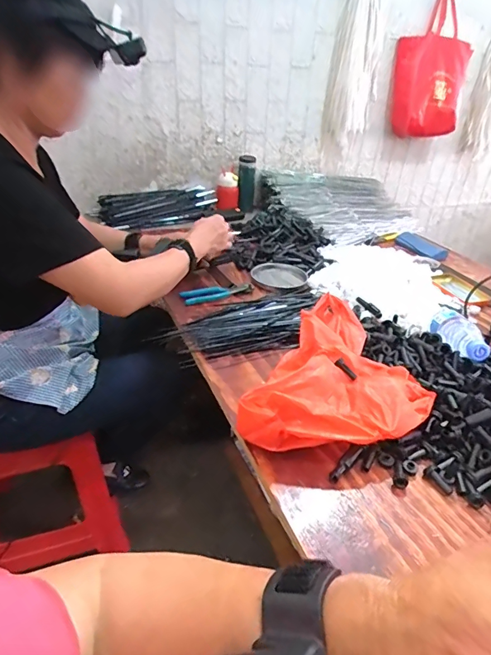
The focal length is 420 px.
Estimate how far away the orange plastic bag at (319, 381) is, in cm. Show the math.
Edges: (245, 440), (362, 326)
True size across the line of sight ≈ 23.7 cm
Apparent size = √((362 - 245)² + (440 - 326)²) = 163 px
Depth = focal length · true size / apparent size = 420 · 23.7 / 163 = 61.1 cm
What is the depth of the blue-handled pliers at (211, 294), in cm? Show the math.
Edges: (182, 299), (253, 287)
True size across the line of sight ≈ 16.0 cm
Apparent size = √((253 - 182)² + (299 - 287)²) = 72 px
Depth = focal length · true size / apparent size = 420 · 16.0 / 72 = 93.3 cm
